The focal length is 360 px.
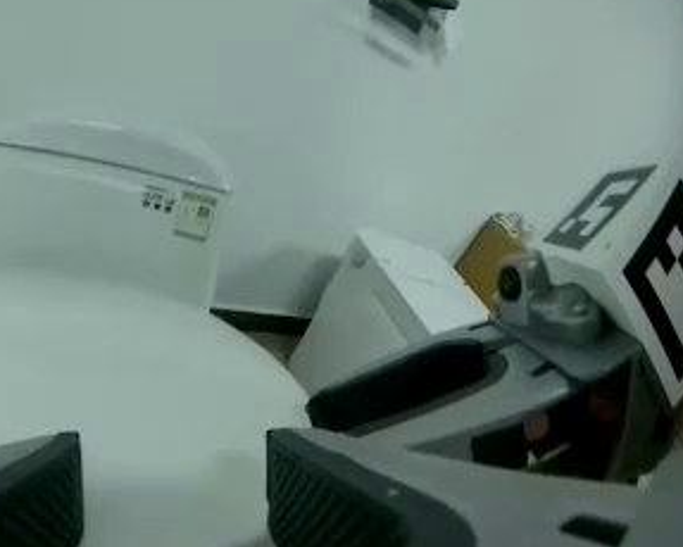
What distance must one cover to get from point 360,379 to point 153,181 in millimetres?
399

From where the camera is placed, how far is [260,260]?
3.426 ft

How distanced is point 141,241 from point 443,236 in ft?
3.811

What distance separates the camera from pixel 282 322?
4.040 ft

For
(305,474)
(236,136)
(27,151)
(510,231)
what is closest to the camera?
(305,474)

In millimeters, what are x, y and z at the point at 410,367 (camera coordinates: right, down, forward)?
(39, 50, 207)

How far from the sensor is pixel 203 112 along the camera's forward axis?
0.701m

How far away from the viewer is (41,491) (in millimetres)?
51

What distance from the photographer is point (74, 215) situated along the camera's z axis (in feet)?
1.277

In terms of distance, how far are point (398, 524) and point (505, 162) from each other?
1.481 m

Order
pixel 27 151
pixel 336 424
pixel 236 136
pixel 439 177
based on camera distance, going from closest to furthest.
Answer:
pixel 336 424 < pixel 27 151 < pixel 236 136 < pixel 439 177

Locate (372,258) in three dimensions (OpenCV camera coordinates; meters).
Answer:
(0.076, -0.038, 0.937)

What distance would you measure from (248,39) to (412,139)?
555 mm

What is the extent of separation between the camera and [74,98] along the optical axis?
1.733 ft

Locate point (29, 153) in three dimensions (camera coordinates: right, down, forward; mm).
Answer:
(-379, -161, 321)

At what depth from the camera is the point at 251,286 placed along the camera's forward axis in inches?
43.02

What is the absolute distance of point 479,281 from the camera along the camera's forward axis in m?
1.514

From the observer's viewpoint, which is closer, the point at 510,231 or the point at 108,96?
the point at 108,96

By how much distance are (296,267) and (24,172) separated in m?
0.857

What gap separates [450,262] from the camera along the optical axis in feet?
5.086

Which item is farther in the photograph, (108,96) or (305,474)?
(108,96)

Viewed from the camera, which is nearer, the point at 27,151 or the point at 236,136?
the point at 27,151

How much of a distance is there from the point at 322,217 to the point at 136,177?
2.223 feet
